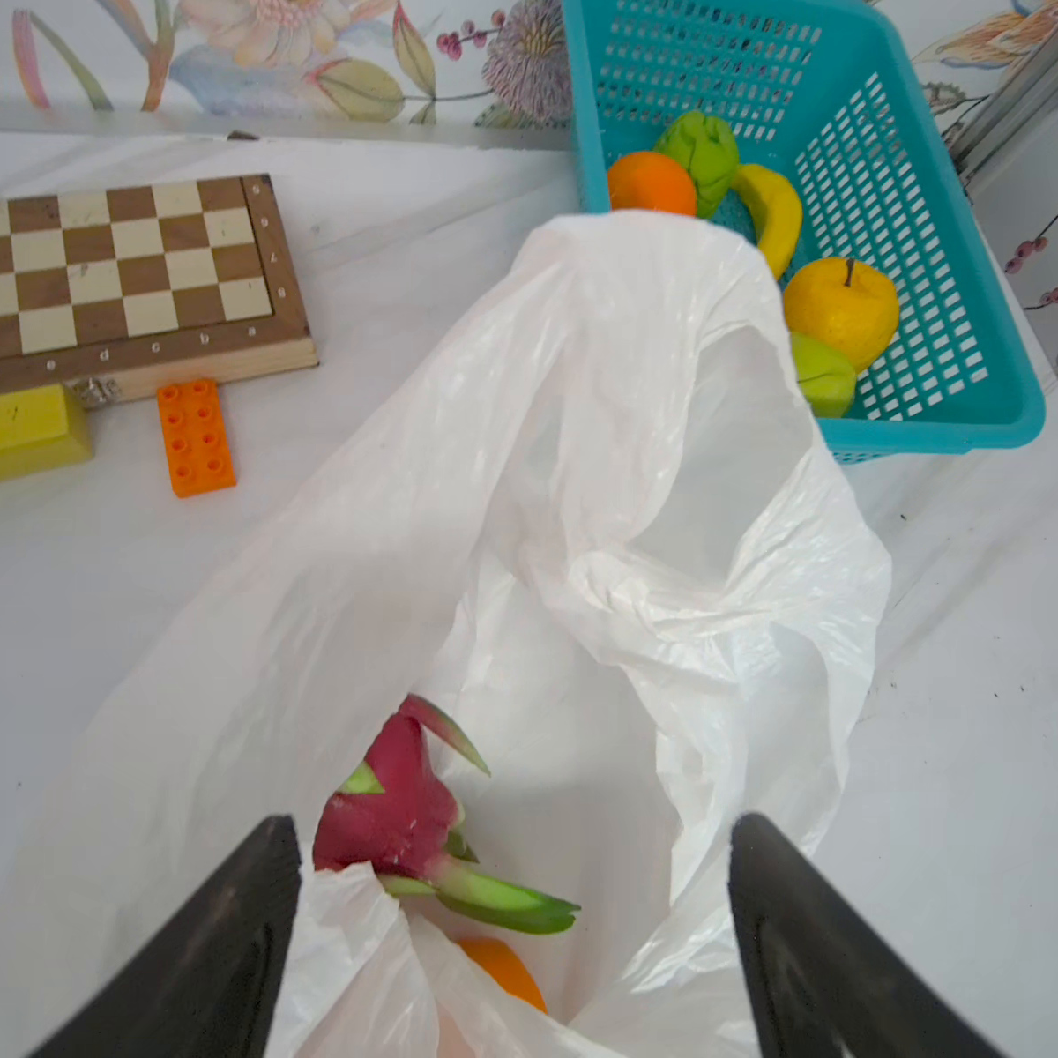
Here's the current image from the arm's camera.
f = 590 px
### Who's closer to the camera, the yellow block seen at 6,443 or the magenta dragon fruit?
magenta dragon fruit

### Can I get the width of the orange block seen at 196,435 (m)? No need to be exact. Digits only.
0.03

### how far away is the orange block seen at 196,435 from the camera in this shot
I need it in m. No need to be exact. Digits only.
0.34

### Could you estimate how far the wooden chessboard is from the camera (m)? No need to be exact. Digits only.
0.33

